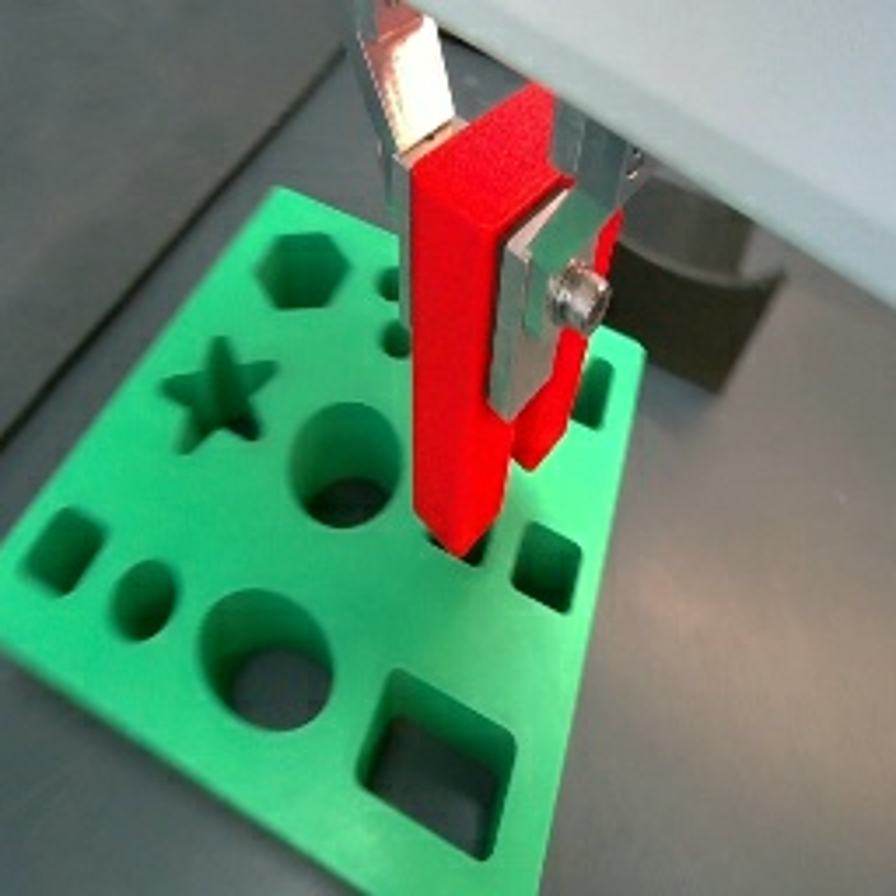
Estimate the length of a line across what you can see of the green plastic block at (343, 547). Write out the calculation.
Actual span ≈ 22.8 cm
Endpoints: (90, 437), (584, 653)
Span in the image = √((584 - 90)² + (653 - 437)²) = 539 px
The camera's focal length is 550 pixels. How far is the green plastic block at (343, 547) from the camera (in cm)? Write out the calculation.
Depth = focal length × actual span / span in the image = 550 × 22.8 / 539 = 23.3 cm
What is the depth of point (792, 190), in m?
0.06
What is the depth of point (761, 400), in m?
0.35
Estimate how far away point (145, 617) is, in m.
0.24
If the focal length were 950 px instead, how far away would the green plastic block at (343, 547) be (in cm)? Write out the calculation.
Depth = focal length × actual span / span in the image = 950 × 22.8 / 539 = 40.2 cm
